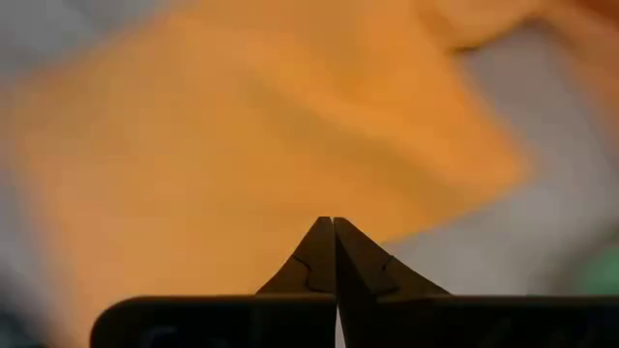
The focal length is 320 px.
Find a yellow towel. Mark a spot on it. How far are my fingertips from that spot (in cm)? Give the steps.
Where the fingertips would meet: pixel (338, 229), depth ≈ 10.9 cm
Yellow towel: pixel (265, 114), depth ≈ 20.8 cm
Forward = object depth − fingertip depth = 20.8 − 10.9 = 9.9 cm
Right of the fingertips ≈ -3.9 cm
Down from the fingertips ≈ -5.9 cm
Total distance = √(forward² + right² + down²) = √(9.9² + (-3.9)² + (-5.9)²) = 12.2 cm
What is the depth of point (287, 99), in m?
0.21
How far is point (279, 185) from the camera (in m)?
0.20
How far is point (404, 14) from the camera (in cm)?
19.3
